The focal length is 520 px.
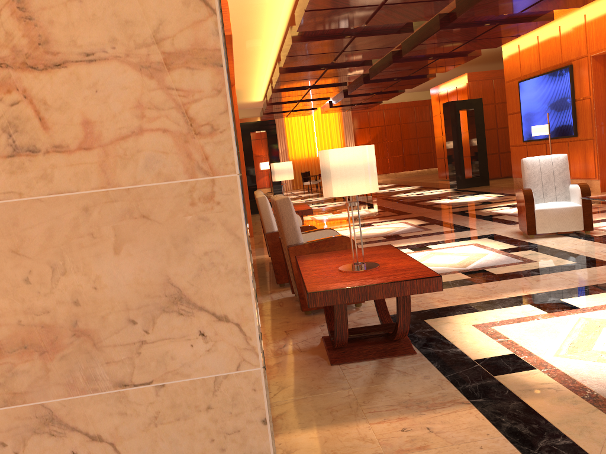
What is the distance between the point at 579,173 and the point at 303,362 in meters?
9.58

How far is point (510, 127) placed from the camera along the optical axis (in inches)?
520

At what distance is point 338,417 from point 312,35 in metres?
7.63

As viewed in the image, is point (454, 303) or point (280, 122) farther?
point (280, 122)

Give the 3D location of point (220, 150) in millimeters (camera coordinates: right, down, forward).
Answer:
(-244, -165, 1550)

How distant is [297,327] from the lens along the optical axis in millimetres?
3904

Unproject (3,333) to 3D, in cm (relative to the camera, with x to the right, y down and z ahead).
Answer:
(-86, 37, 151)

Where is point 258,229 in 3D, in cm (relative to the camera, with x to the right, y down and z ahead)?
(-90, 48, 1056)

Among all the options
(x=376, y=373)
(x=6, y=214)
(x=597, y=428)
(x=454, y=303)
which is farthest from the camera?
(x=454, y=303)

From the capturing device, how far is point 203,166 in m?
1.55

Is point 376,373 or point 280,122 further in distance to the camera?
point 280,122

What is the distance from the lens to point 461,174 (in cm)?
1492

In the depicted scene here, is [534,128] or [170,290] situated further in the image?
[534,128]

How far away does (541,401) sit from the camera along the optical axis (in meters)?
2.41

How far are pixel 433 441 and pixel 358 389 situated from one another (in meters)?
0.62

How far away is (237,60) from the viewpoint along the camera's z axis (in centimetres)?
1407

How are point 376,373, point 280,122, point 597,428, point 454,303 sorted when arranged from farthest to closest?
1. point 280,122
2. point 454,303
3. point 376,373
4. point 597,428

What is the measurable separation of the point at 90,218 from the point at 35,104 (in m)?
0.35

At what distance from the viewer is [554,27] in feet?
36.1

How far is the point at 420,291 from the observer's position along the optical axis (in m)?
2.77

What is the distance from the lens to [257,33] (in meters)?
11.6

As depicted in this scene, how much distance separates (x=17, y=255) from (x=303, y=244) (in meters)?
2.74

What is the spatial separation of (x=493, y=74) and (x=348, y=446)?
16659 millimetres
